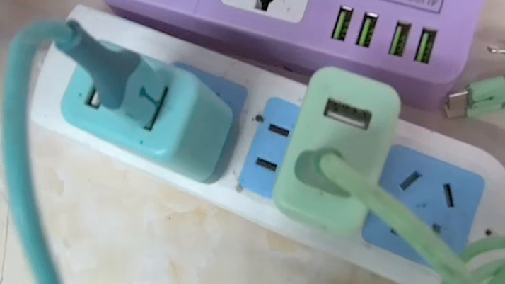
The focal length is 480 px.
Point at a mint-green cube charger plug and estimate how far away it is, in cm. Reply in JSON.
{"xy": [341, 142], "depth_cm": 12.6}
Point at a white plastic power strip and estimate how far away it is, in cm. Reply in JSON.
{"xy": [501, 183], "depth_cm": 16.2}
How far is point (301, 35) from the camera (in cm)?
17.8
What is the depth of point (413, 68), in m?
0.170
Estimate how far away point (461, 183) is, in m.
0.164
